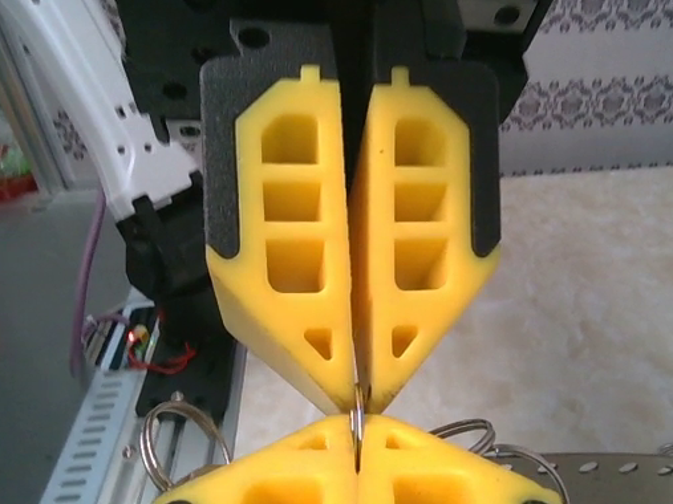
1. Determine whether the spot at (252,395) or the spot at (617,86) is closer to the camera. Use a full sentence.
From the camera's viewpoint, the closer of the spot at (252,395) and the spot at (617,86) is the spot at (252,395).
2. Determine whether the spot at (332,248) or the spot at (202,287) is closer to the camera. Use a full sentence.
From the camera's viewpoint, the closer of the spot at (332,248) and the spot at (202,287) is the spot at (332,248).
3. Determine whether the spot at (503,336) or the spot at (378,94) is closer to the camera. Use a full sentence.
From the camera's viewpoint, the closer of the spot at (503,336) and the spot at (378,94) is the spot at (378,94).
